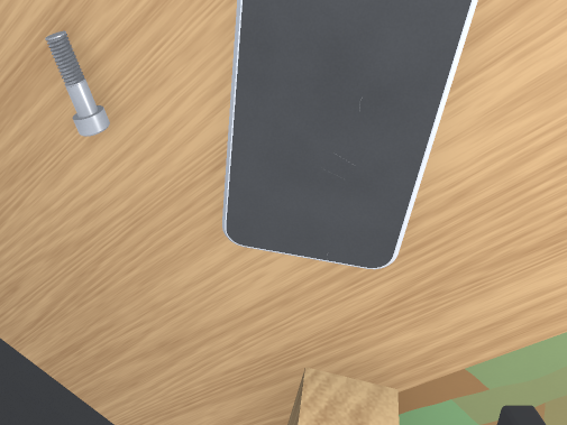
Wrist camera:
### Compute the norm of the vector from the phone at <339, 100> to the bolt at <78, 88>. Measure in millimeters. Return JSON.
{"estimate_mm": 93}

### How far is the phone at <339, 100> from me, looking through this camera? Measure in millimeters. Return JSON.
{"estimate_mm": 192}

### Could you estimate how far point <192, 44> is from the camera? Measure in millimeters. Return JSON.
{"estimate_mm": 196}

